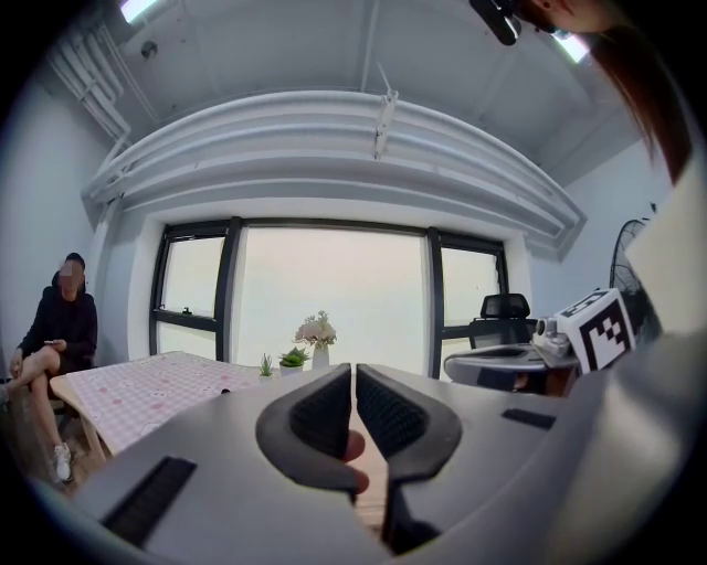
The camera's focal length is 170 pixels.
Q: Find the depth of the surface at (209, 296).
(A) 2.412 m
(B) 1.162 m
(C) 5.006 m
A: B
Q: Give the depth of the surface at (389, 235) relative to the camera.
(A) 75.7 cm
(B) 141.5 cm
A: B
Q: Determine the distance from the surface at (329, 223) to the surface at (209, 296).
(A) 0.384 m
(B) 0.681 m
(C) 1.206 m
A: C
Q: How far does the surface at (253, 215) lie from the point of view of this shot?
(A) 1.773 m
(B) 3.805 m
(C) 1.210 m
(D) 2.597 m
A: C
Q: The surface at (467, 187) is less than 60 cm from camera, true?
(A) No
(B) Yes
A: A
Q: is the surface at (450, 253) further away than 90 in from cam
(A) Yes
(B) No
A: B
